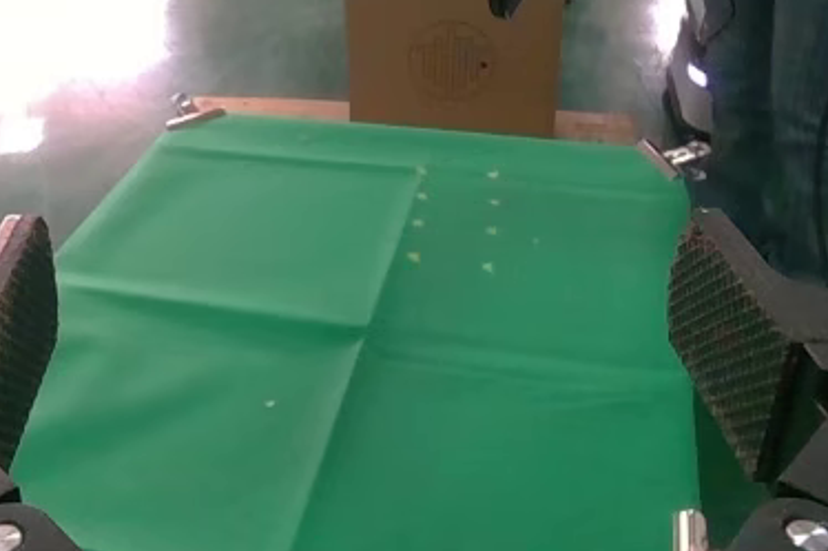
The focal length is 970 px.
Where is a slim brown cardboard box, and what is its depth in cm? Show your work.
Location: (450, 65)
Edges: (347, 9), (561, 26)
Apparent size = √((561 - 347)² + (26 - 9)²) = 215 px
True size ≈ 37.2 cm
Depth = focal length · true size / apparent size = 970 · 37.2 / 215 = 167.8 cm
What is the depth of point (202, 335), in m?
0.839
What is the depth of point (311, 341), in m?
0.830
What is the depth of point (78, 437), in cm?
74.0
